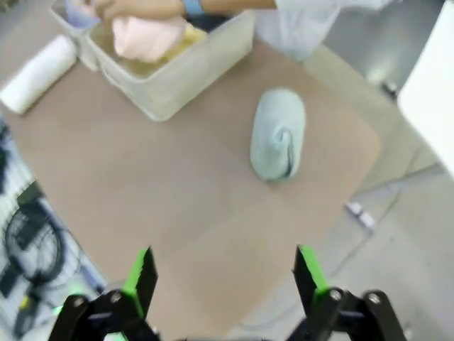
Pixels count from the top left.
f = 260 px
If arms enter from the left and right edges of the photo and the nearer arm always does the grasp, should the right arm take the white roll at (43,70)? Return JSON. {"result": "no"}
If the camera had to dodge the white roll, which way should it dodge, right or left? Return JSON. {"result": "right"}
